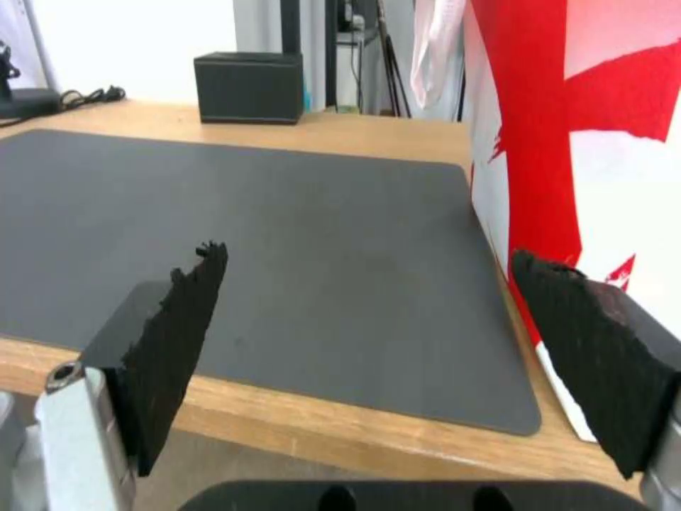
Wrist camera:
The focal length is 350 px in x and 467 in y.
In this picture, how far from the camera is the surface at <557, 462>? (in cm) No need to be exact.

21 centimetres

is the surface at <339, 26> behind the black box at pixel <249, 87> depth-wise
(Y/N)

Y

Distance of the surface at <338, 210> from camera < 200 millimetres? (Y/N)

N

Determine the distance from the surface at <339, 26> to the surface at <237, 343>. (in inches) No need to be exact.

80 inches

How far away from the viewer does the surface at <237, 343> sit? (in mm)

266 millimetres

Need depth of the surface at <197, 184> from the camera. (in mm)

475 millimetres

